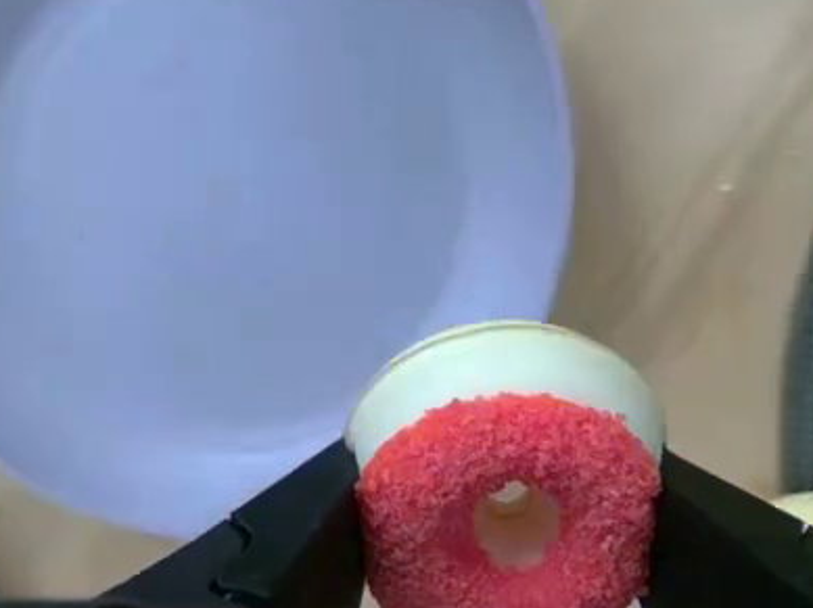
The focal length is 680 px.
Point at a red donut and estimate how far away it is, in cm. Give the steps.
Location: (517, 606)
Endpoints: (365, 541), (652, 507)
Span in the image = √((652 - 365)² + (541 - 507)²) = 289 px
Real span ≈ 3.7 cm
Distance from the camera = focal length × real span / span in the image = 680 × 3.7 / 289 = 8.7 cm
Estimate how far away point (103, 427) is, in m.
0.198
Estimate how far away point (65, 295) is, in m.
0.195
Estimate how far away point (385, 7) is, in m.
0.177
